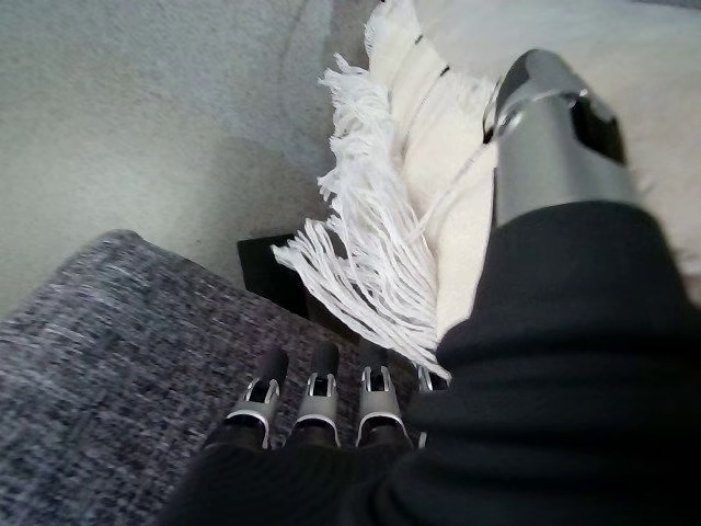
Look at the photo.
how far between the surface at [263, 248] and the surface at [20, 24]
[inches] No need to be exact. It's about 14 inches.
Compute the depth of the surface at [328, 160] in camera coordinates. [inches] No need to be exact. 17 inches.
I want to know how far the surface at [272, 106] is from the surface at [114, 16]. [inches] No need to be exact. 7 inches
What's the depth of the surface at [58, 93] in this frame, in inches? No need to be exact. Roughly 15 inches.
From where this photo was taken, how far away is the surface at [272, 106], in inches? No need to be exact. The depth is 15 inches.
distance camera the surface at [114, 16]
[inches] No need to be exact. 14 inches or so.
